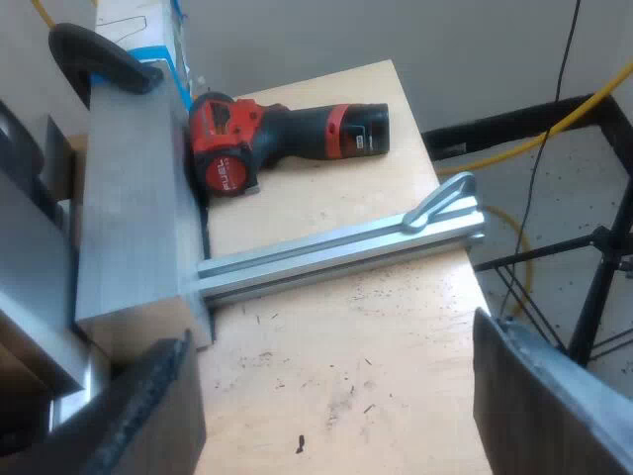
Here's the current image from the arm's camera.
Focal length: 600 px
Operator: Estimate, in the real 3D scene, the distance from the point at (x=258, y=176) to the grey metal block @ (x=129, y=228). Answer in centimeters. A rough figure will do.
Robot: 17 cm
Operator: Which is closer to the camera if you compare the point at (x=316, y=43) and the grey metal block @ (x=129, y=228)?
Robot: The grey metal block @ (x=129, y=228)
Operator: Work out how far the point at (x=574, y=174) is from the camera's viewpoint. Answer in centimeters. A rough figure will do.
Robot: 148 cm
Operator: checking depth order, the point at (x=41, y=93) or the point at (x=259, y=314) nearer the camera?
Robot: The point at (x=259, y=314)
